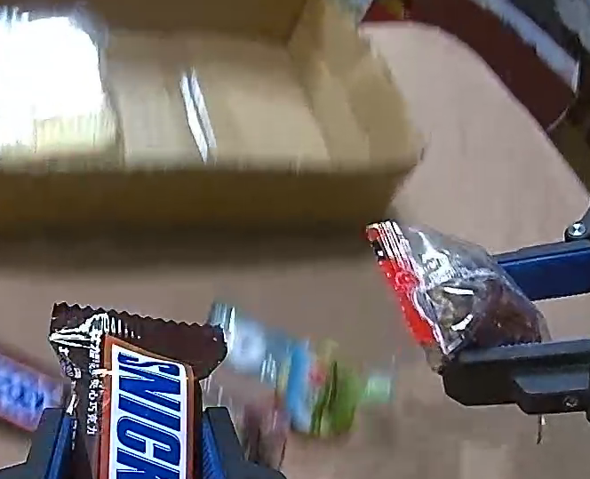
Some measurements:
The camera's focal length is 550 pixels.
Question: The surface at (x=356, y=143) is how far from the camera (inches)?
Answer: 12.5

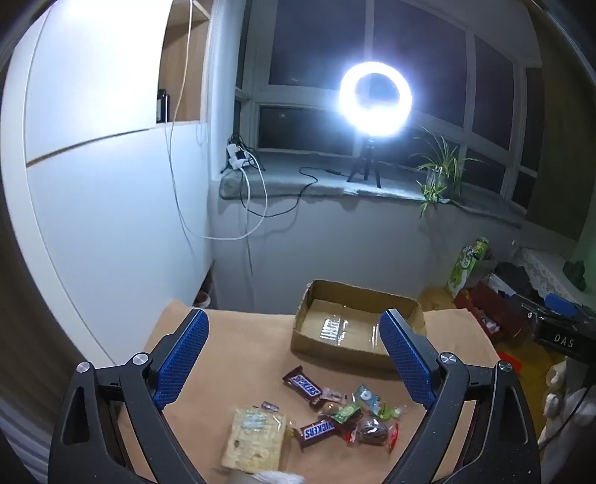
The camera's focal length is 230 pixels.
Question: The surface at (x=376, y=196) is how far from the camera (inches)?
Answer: 29.9

